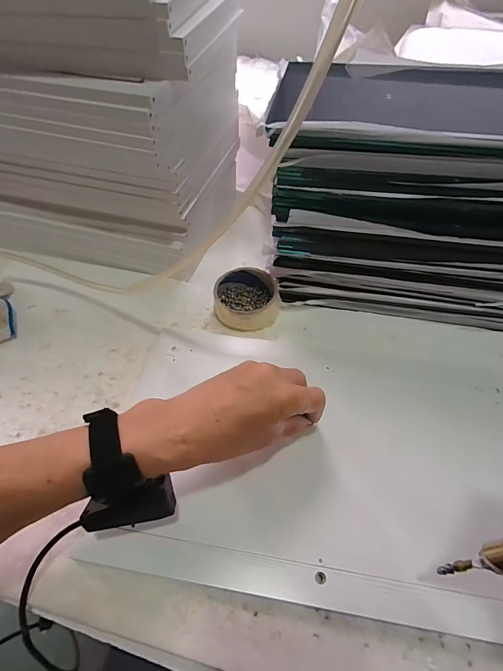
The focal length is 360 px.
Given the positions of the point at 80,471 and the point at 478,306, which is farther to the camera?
the point at 478,306

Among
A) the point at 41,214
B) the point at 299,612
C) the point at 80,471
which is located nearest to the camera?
the point at 80,471

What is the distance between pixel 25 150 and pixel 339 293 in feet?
2.030

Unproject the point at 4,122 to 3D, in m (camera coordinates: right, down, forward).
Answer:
(-0.403, -0.349, 0.588)

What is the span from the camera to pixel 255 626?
285 mm

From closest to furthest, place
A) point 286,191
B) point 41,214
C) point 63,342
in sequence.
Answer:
point 286,191, point 63,342, point 41,214

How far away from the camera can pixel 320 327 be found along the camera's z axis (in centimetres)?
48.0

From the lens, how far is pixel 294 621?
0.941 ft

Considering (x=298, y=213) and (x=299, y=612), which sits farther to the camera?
(x=298, y=213)

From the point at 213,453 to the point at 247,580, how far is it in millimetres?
131

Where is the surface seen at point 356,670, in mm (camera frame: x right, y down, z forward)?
(79, 252, 271)

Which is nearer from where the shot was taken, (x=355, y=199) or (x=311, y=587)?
(x=311, y=587)

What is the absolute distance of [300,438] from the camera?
1.212 feet

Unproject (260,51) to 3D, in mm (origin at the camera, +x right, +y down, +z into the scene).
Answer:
(24, -769, 970)

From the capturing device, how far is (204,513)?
332 millimetres

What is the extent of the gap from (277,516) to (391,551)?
0.335ft

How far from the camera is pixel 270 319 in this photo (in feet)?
1.549

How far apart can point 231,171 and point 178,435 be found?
52.7 centimetres

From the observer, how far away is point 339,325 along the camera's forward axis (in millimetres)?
482

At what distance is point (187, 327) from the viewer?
47.1 cm

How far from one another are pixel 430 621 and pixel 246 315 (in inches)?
13.09

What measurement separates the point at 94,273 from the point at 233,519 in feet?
1.249

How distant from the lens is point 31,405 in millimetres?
408
